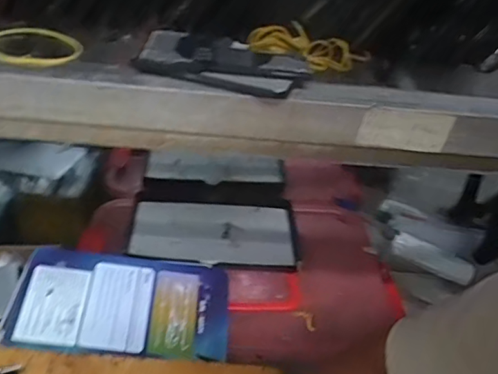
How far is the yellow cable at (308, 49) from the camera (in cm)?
30.3
